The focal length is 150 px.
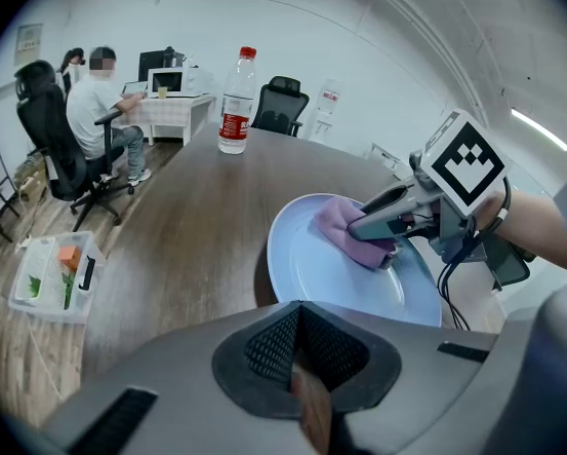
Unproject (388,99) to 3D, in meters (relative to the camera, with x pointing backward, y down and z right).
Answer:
(-1.918, -2.302, 1.788)

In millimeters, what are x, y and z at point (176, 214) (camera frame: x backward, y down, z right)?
(-187, -18, -141)

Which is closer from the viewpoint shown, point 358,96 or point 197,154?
point 197,154

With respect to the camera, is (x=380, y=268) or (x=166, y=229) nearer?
(x=166, y=229)

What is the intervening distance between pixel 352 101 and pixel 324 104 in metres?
0.498

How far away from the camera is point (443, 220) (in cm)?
10.9

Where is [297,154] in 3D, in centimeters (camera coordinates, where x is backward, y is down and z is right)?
(-45.7, -22.8, 4.2)

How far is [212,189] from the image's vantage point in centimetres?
23.9

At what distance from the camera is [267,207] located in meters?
0.240

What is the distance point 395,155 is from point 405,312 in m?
2.984

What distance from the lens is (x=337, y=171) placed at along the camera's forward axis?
452 mm

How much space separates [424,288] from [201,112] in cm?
282.2

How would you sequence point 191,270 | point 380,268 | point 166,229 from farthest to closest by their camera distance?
point 380,268, point 166,229, point 191,270

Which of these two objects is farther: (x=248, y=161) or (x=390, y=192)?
(x=248, y=161)

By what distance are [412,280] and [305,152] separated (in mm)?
470

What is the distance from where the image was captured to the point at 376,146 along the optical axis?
232.4 centimetres

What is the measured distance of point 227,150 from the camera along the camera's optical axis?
335 millimetres

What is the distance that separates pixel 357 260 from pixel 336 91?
9.248ft

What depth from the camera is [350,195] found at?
353 mm

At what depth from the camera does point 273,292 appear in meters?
0.151

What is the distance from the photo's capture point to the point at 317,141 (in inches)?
91.98

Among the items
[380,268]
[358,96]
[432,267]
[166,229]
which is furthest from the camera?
[358,96]

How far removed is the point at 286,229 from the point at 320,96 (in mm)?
2696
